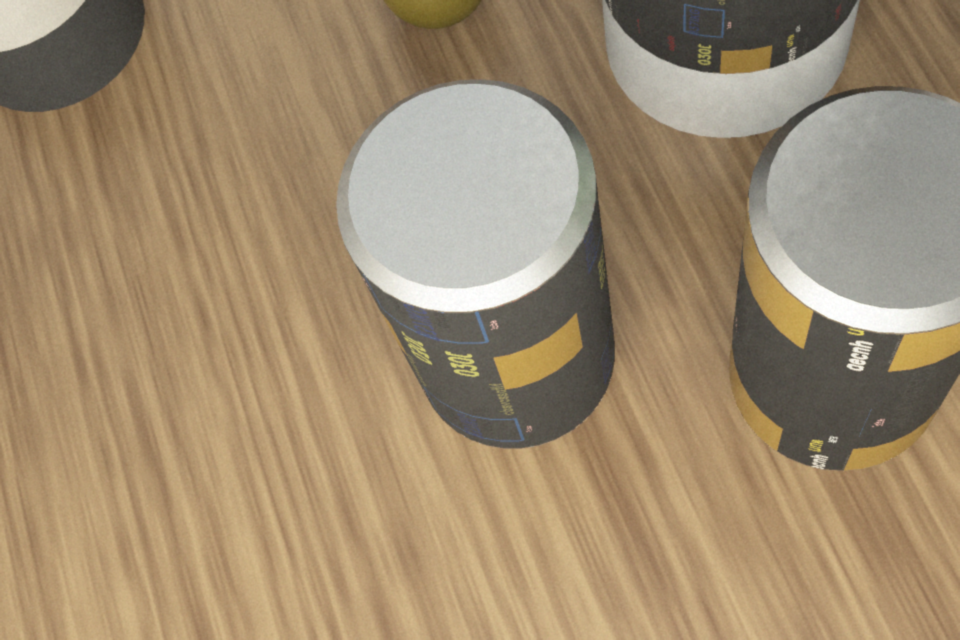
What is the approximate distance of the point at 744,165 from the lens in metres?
0.44

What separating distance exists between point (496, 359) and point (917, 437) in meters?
0.14

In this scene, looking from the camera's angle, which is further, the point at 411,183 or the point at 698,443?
the point at 698,443

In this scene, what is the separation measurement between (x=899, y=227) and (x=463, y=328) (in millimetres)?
106

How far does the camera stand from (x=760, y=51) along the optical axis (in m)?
0.40

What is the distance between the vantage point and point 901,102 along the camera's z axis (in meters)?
0.30

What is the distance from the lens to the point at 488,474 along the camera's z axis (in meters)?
0.41

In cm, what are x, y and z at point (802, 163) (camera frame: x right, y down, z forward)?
(7.7, -3.8, 30.2)

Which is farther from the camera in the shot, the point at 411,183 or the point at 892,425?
the point at 892,425

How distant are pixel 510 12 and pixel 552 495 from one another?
189 millimetres

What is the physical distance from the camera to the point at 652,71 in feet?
1.40

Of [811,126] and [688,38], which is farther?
[688,38]

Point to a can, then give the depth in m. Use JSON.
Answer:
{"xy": [485, 257], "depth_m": 0.304}

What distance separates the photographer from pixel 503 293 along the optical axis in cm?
30.2

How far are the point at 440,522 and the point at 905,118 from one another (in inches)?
7.56

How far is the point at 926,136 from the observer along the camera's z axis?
30.0 centimetres

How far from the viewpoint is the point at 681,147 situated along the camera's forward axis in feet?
1.47

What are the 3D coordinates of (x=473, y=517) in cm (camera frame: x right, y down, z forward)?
(-0.2, 6.4, 40.5)
